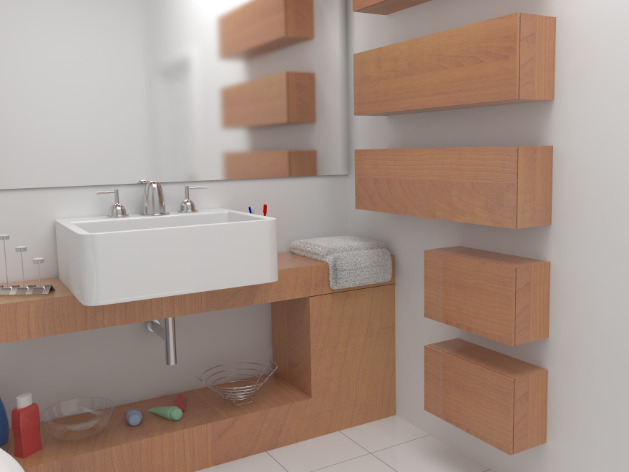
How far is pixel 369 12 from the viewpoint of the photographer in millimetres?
2539

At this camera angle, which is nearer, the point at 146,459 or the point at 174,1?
the point at 146,459

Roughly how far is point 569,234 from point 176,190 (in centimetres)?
149

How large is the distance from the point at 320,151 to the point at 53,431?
1544 mm

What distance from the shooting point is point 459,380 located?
7.06 ft

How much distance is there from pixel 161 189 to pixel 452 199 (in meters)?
1.09

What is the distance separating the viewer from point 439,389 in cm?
225

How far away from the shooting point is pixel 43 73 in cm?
226

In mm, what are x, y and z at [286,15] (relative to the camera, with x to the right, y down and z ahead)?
(-119, -945, 2702)

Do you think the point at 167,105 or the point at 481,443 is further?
the point at 167,105

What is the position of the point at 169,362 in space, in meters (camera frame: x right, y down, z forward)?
(-0.54, 0.47, 2.36)

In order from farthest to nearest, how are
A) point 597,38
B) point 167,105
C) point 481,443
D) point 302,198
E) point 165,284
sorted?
point 302,198
point 167,105
point 481,443
point 165,284
point 597,38

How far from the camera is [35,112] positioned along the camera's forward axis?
2.27 metres

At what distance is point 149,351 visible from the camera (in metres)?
2.57

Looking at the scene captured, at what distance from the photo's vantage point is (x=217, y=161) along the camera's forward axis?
2622mm

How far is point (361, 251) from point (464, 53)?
0.92m

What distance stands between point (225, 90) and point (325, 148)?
1.74 feet

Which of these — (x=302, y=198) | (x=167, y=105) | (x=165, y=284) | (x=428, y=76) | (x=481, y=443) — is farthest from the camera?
(x=302, y=198)

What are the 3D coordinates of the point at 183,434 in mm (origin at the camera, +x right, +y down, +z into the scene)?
(-471, 714, 2301)

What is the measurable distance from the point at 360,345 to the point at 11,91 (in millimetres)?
1630

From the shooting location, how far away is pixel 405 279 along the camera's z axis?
2.64 metres

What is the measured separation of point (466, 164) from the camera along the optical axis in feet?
6.66

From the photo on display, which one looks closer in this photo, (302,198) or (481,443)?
(481,443)
